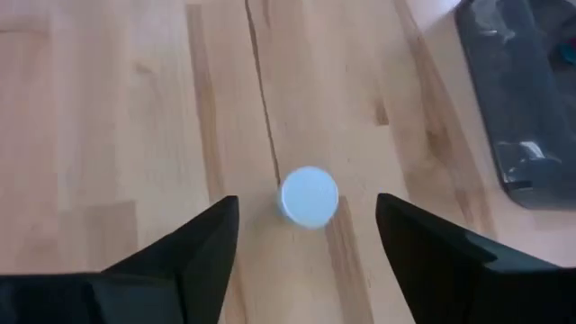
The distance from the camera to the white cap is thirteen centimetres.
